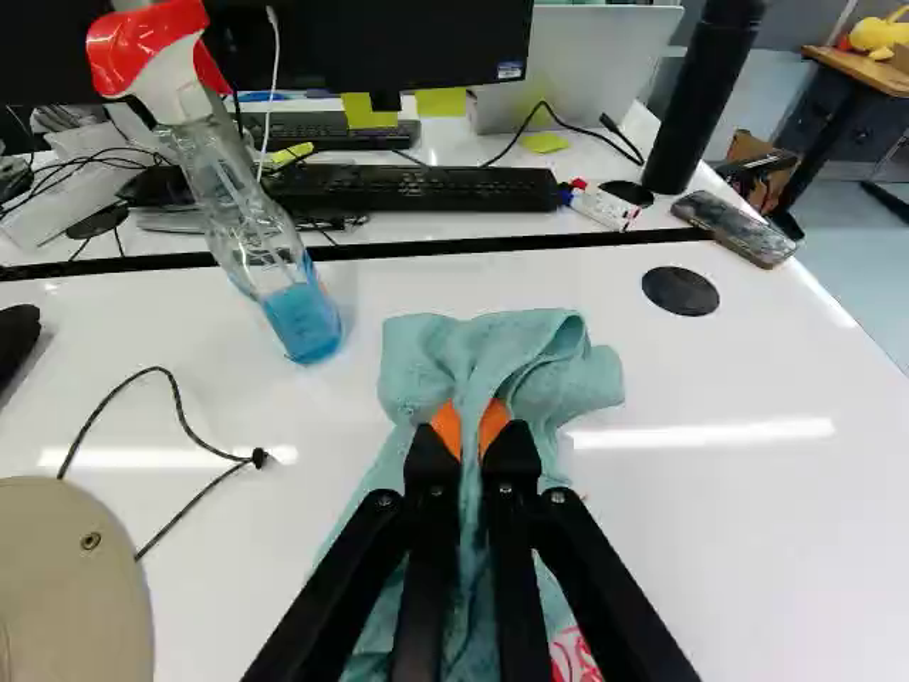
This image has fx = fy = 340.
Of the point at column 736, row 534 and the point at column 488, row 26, the point at column 736, row 534 is lower.
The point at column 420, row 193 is 31 mm above the work surface.
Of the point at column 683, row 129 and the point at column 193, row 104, the point at column 193, row 104 is higher.
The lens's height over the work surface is 290 mm.
